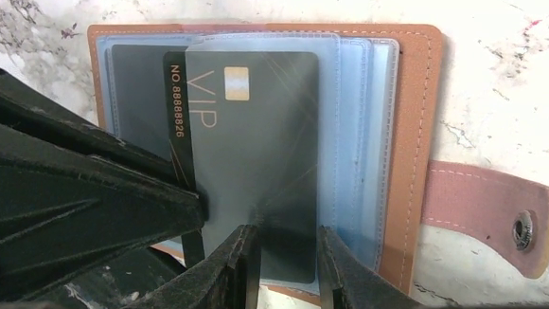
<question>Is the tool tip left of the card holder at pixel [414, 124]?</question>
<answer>yes</answer>
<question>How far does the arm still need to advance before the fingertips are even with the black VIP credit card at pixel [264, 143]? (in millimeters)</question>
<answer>19 millimeters</answer>
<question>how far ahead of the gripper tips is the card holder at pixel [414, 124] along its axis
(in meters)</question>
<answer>0.013 meters</answer>
